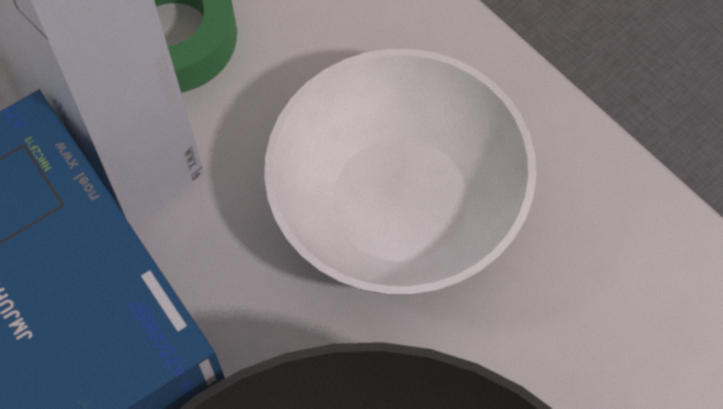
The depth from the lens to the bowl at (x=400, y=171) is 57.3cm.
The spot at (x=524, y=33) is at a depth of 158.3cm.
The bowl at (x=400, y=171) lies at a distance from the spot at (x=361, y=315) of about 6.1cm.
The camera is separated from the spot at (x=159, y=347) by 45.9cm.
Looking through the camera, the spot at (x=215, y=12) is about 58.7cm away.
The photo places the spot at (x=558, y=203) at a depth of 57.0cm.
